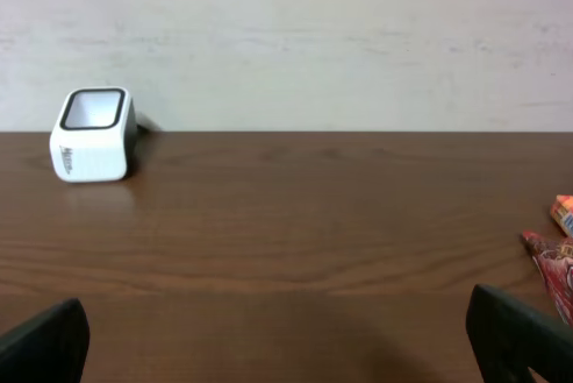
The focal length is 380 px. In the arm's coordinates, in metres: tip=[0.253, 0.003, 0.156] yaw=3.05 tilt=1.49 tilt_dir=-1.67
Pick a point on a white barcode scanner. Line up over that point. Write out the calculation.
White barcode scanner: at (94, 132)
Spot straight below the gripper: below the picture
Gap right in the picture ≈ -0.212 m
Gap up in the picture ≈ 0.365 m
Picture right, in the arm's axes = (cos(yaw), sin(yaw)) = (cos(3.05), sin(3.05)) = (-0.996, 0.091)
Picture up, in the arm's axes = (-sin(yaw), cos(yaw)) = (-0.091, -0.996)
Move = gap right × picture right + gap up × picture up = -0.212 × (-0.996, 0.091) + 0.365 × (-0.091, -0.996) = (0.178, -0.383) m
Target = tip + move = (0.253, 0.003) + (0.178, -0.383) = (0.431, -0.380) m
Distance to move = √(0.178² + (-0.383)²) = 0.422 m
Lined up before moving (within 0.02 m)? 0.422 ≥ 0.02, so no
